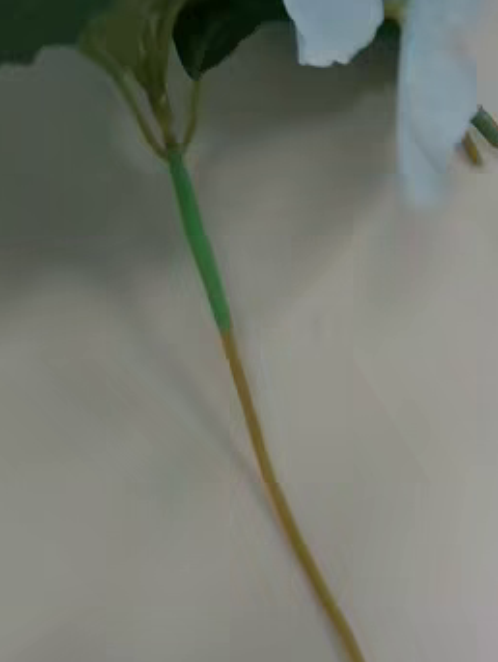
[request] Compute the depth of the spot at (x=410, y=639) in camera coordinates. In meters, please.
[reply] ~0.224 metres
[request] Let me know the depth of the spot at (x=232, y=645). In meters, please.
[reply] ~0.200 metres
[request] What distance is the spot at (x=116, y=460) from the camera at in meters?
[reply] ~0.194 metres
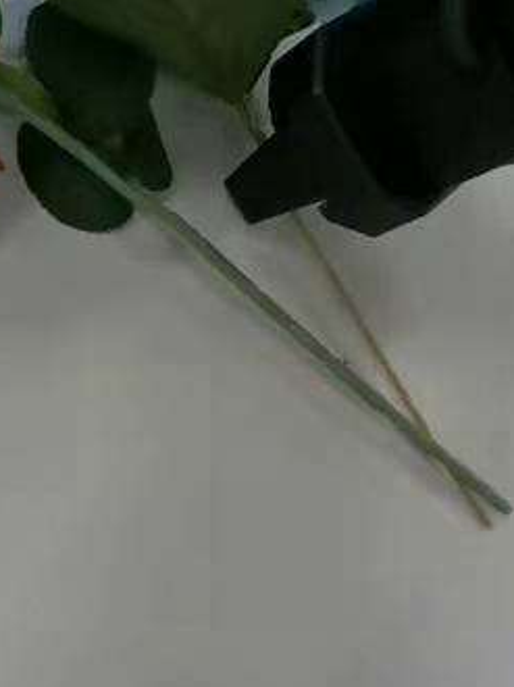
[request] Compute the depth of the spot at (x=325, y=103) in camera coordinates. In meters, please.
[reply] ~0.243 metres
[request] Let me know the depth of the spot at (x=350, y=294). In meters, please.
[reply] ~0.339 metres
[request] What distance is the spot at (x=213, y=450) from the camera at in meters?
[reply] ~0.283 metres
